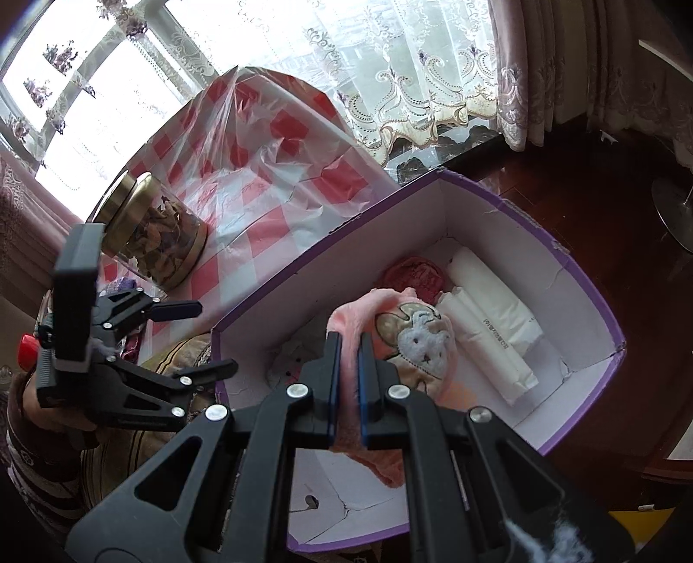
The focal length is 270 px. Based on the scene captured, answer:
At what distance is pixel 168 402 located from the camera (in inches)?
4.93

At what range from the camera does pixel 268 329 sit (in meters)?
0.304

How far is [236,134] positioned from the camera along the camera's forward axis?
0.392 meters

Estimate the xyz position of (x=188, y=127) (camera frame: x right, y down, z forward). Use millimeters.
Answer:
(-435, -381, 542)

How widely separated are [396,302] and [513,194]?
39.73 inches

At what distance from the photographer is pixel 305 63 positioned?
631mm

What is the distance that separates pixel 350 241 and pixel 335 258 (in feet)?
0.080

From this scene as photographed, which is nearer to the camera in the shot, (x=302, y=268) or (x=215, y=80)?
(x=302, y=268)

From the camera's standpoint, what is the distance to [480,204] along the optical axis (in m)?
0.230

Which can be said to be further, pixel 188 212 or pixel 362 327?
pixel 188 212

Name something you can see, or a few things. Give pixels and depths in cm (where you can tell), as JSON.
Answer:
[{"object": "pink fleece garment", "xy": [392, 342], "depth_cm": 11.9}, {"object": "open purple-edged box", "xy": [276, 279], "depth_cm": 25.8}, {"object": "gold lid", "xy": [115, 198]}]

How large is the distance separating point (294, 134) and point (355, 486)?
1.438 ft

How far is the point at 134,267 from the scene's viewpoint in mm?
310

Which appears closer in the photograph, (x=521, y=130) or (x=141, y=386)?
(x=141, y=386)

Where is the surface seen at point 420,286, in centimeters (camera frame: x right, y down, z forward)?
(7.9, 2.0, 29.4)

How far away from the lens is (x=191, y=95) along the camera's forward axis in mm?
551

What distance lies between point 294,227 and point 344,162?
10.0 centimetres

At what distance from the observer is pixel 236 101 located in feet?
1.122
